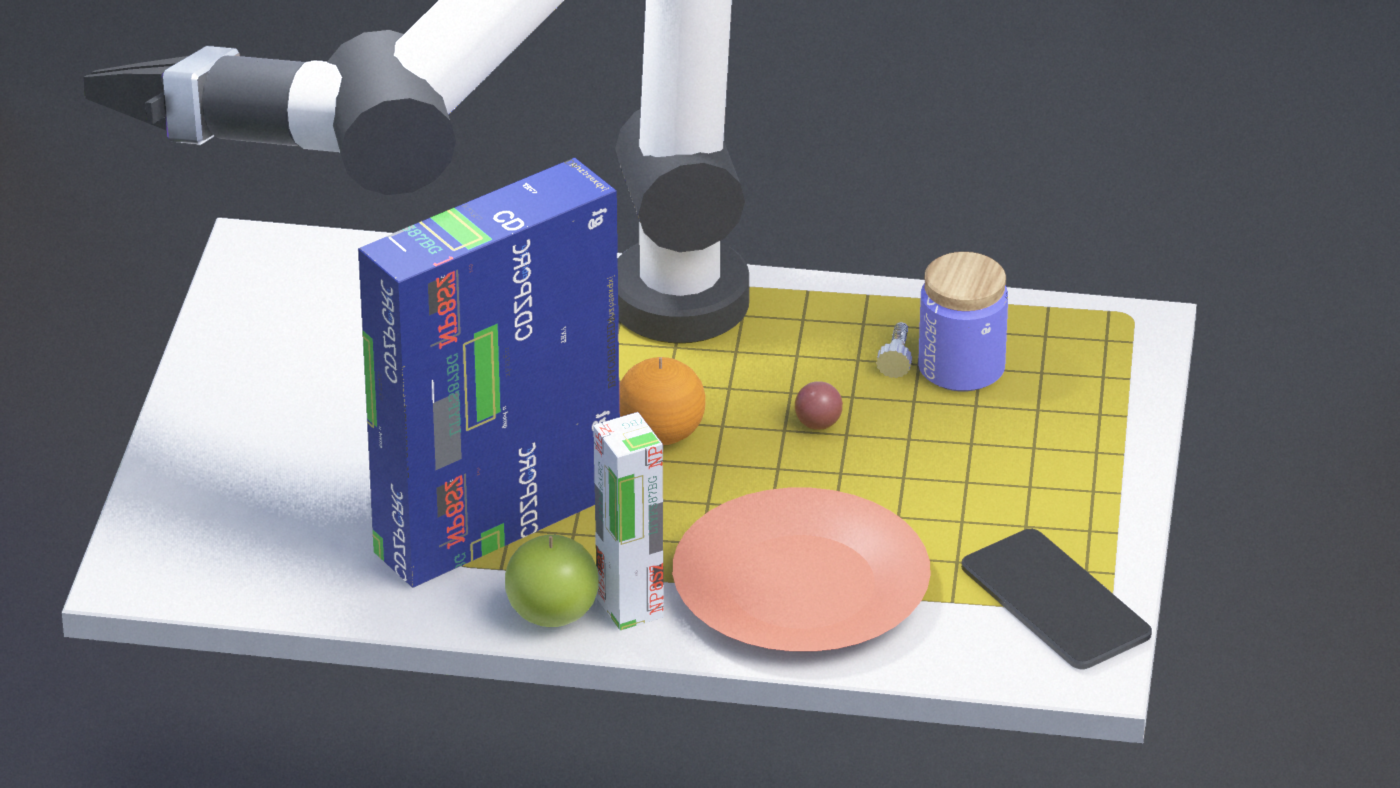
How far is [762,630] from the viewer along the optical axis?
3.921 meters

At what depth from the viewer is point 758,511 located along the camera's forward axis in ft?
13.236

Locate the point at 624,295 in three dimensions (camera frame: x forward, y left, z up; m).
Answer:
(4.233, 0.064, 0.083)

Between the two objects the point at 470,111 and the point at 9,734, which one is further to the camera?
the point at 470,111

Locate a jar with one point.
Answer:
(963, 322)

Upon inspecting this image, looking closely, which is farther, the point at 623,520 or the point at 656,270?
the point at 656,270

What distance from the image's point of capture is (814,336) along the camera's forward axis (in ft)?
13.919

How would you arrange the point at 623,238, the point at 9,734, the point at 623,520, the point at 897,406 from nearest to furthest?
the point at 623,520 → the point at 897,406 → the point at 9,734 → the point at 623,238

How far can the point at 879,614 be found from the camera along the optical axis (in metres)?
3.934

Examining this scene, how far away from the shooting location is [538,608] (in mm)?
3906

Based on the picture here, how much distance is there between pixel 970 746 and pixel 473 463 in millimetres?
1078

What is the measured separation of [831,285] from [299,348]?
458mm

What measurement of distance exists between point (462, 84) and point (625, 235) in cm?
166.9

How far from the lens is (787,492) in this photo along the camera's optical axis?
404.7cm

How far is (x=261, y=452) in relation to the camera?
13.517 feet

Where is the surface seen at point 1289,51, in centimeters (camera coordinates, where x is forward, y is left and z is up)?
(585.7, -68.6, 39.9)

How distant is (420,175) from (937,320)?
492 millimetres

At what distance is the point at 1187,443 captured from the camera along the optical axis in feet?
17.284

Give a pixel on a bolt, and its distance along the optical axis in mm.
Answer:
(895, 354), 4181 mm
